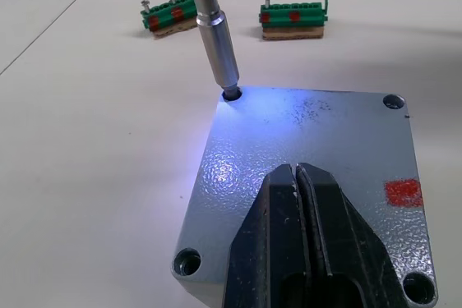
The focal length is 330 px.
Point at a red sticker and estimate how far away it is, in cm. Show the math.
Pixel: (404, 194)
Endpoints: (386, 195), (421, 192)
Size in pixels = √((421 − 386)² + (195 − 192)²) = 35 px
Actual size ≈ 1.1 cm
Depth = focal length × actual size / size in pixels = 330 × 1.1 / 35 = 10.4 cm
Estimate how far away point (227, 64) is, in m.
0.120
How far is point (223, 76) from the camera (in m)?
0.124
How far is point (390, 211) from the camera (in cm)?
9.7
